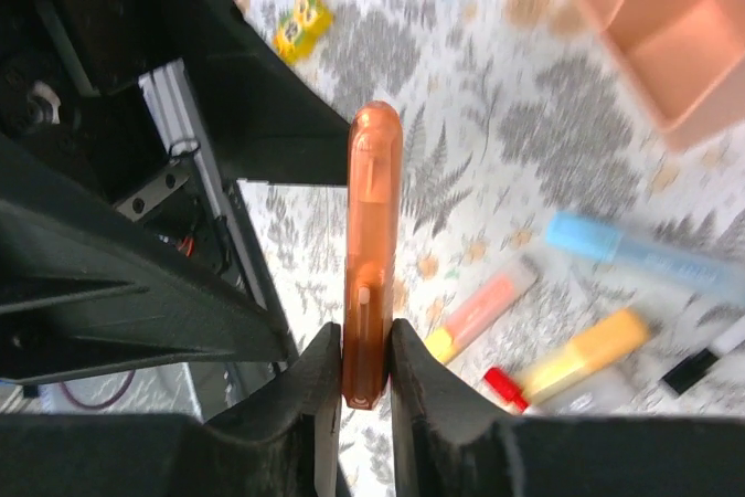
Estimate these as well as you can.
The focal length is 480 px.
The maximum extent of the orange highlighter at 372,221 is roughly 7.8 centimetres.
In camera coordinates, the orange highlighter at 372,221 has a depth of 11.4 centimetres.
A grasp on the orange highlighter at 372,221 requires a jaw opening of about 1.2 centimetres.
